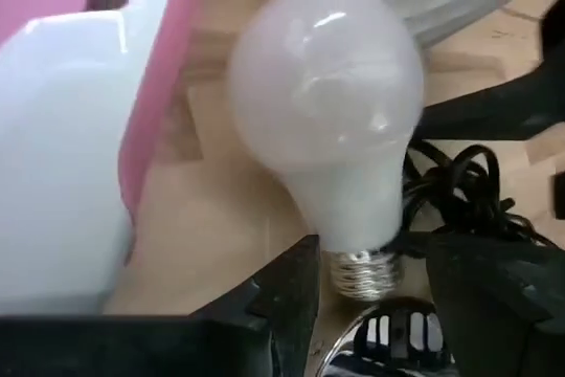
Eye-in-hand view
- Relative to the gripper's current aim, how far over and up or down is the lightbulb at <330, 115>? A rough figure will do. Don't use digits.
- left by one centimetre; up by four centimetres
